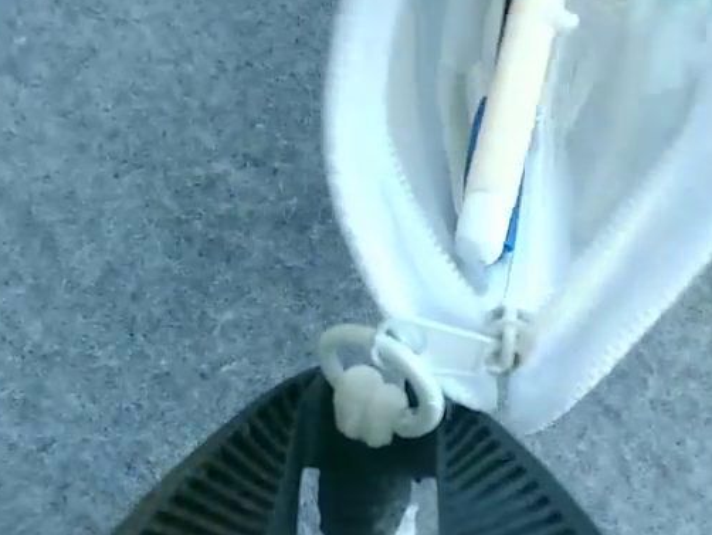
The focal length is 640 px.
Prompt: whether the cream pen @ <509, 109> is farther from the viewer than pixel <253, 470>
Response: yes

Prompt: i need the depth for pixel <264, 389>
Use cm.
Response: About 24 cm.

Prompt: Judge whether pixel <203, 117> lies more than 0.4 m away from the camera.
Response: no

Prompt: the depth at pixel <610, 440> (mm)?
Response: The camera is 241 mm from pixel <610, 440>.

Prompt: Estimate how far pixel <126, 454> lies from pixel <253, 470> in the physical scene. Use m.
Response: Around 0.15 m, point to point.

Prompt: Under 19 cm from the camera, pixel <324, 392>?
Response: yes

